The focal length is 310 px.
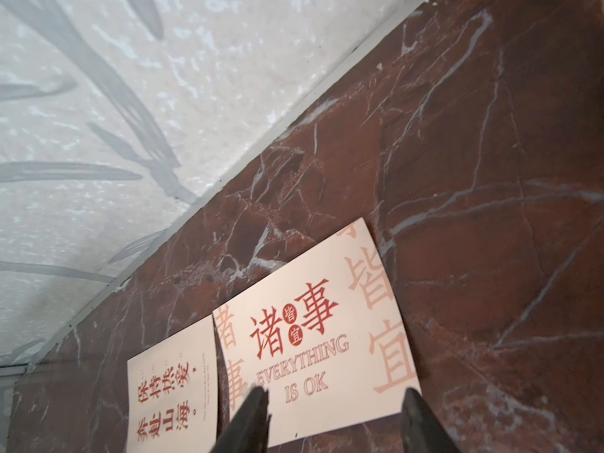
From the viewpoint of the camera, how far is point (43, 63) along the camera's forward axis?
0.21 m

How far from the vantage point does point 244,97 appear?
25.8cm

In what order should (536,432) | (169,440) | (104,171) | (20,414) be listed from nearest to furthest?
(536,432) < (169,440) < (104,171) < (20,414)

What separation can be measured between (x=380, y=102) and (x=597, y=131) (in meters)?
0.11

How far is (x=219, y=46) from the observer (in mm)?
223

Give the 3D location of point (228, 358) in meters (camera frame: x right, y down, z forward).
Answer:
(-0.053, 0.091, 0.237)

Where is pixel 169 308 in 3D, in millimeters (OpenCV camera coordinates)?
(-124, 72, 309)

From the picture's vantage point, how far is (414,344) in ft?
0.49

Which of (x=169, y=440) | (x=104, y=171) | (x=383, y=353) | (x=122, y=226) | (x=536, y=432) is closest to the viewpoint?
(x=536, y=432)

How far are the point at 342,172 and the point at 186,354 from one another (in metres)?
0.20

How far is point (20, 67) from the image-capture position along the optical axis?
214 mm

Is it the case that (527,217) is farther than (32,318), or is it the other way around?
(32,318)

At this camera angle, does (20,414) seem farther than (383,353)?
Yes

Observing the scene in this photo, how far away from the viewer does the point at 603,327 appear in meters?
0.10

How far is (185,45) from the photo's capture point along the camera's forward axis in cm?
21.9

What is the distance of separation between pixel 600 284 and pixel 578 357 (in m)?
0.03

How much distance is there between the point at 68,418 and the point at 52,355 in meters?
0.13

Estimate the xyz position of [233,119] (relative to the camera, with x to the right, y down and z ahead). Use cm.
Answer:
(-5.8, -8.7, 27.5)

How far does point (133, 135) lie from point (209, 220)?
8.8cm

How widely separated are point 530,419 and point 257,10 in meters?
0.25

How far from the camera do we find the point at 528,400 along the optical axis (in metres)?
0.12

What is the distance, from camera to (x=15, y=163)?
0.896 ft

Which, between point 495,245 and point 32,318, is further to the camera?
point 32,318
